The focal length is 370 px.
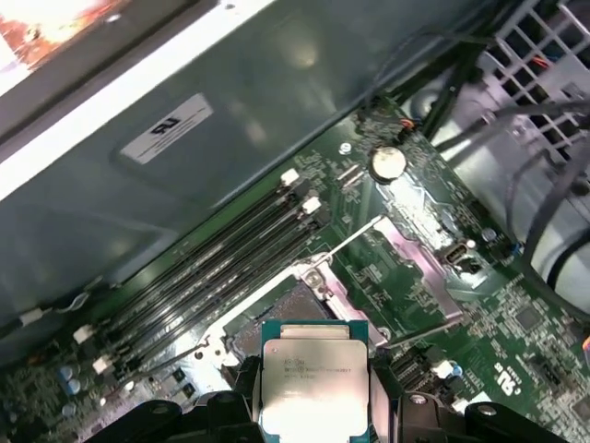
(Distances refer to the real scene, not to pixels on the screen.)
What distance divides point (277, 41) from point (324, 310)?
0.150 m

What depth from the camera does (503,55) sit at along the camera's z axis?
0.715ft

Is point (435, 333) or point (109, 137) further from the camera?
point (435, 333)

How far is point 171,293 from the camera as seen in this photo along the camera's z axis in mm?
221

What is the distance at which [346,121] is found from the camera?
230 millimetres

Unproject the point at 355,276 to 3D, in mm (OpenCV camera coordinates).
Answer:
(37, 30, 220)

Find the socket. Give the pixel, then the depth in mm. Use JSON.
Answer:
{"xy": [290, 309], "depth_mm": 216}

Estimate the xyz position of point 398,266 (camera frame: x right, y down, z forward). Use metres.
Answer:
(0.063, 0.024, 0.220)

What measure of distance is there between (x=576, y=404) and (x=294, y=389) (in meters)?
0.177

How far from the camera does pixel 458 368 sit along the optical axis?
0.676ft

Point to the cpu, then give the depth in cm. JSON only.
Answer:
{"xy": [315, 382], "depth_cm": 14.8}

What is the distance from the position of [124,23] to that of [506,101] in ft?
0.793

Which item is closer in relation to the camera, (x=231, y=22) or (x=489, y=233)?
(x=231, y=22)

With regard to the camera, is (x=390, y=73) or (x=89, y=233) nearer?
(x=89, y=233)

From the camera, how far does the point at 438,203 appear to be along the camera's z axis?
0.223 m

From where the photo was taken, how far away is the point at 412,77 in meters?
0.247

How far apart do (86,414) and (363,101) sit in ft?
0.836

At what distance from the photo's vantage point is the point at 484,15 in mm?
230

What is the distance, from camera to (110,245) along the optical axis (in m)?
0.169
